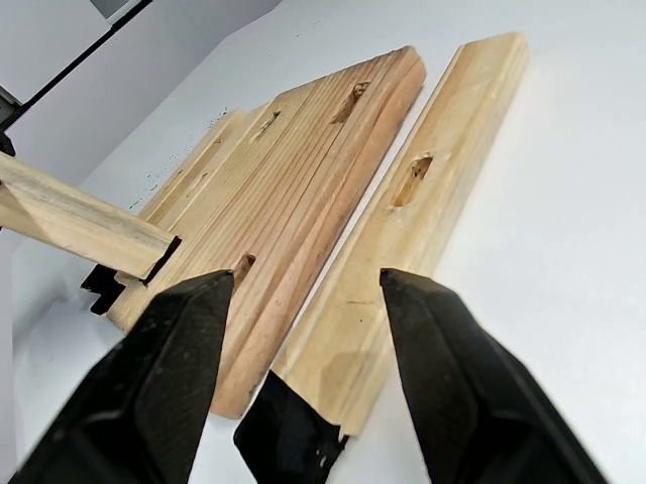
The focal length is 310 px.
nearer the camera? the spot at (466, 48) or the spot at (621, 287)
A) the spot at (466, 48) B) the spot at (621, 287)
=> B)
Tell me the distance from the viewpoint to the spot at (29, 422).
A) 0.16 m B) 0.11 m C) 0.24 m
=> C)
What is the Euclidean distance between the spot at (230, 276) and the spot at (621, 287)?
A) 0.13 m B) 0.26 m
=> A)
